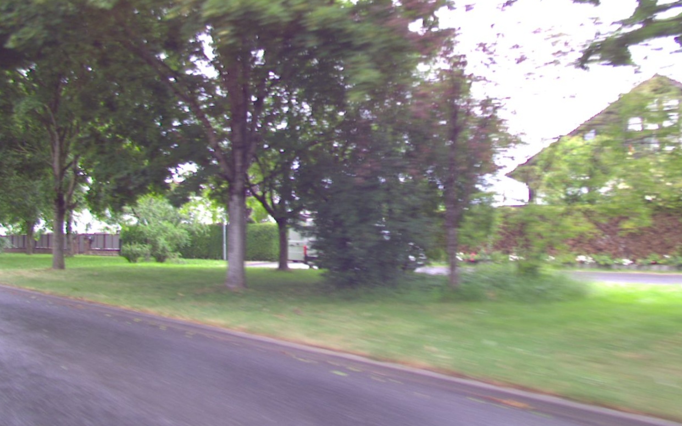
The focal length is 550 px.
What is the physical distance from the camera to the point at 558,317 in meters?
9.00

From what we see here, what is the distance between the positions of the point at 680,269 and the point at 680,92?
49.4ft

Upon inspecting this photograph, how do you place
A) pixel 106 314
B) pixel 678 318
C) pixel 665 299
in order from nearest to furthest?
pixel 678 318, pixel 106 314, pixel 665 299

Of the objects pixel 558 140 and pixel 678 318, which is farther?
pixel 558 140

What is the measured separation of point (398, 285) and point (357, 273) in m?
1.40

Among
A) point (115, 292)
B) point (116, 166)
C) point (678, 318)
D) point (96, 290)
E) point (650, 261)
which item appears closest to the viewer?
point (678, 318)

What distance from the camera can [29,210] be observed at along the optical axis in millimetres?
29695

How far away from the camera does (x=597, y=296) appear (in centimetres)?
1112

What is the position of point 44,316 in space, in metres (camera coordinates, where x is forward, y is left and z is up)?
(10.65, 5.54, -1.89)

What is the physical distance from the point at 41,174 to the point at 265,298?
52.7ft

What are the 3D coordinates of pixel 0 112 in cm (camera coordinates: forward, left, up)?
(1870, 1110, 320)

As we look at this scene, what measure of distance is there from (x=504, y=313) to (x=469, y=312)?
59 cm

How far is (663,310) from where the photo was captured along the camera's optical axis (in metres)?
9.98

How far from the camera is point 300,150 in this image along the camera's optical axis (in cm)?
1401

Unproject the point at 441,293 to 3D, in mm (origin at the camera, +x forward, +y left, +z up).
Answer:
(10885, -2031, -1584)

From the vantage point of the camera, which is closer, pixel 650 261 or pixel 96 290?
pixel 96 290

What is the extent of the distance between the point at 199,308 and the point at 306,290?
5019 millimetres

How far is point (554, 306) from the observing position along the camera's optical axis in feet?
32.8

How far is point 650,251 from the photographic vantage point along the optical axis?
77.2 ft

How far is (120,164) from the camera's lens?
17746 millimetres

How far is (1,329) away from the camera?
30.3 feet

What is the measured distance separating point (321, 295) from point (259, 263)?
23201 mm
